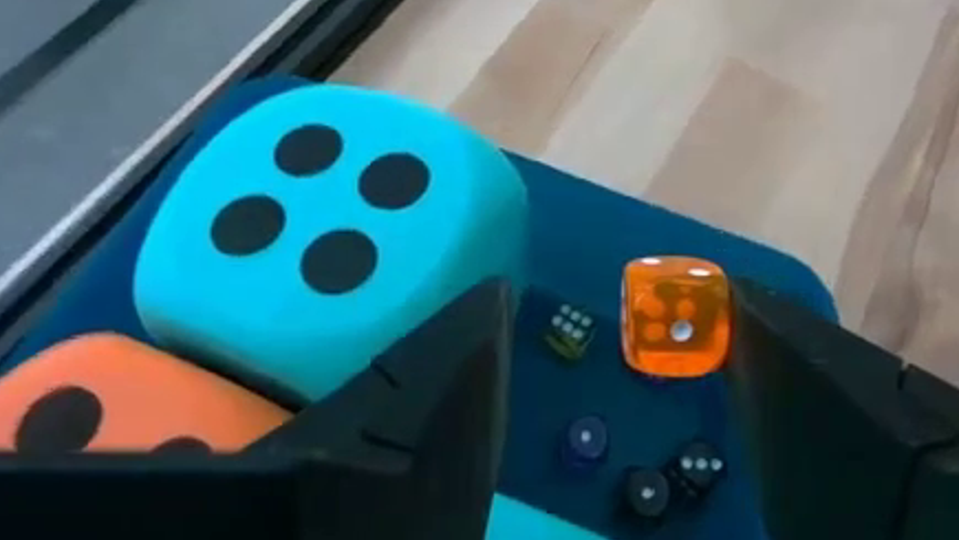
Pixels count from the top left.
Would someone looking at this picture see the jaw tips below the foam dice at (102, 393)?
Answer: No.
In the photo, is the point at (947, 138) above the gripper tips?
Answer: Yes.
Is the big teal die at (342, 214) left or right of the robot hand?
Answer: Confirmed: left.
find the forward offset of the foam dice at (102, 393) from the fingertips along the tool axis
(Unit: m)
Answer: Estimated 0.029 m.
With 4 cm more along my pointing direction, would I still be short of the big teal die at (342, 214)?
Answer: yes
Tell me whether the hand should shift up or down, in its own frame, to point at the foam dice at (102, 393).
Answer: Move down.
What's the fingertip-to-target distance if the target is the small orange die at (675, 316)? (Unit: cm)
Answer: approx 1.3 cm
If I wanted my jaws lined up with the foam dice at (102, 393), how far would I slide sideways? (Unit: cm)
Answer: 10.6 cm left, more or less.
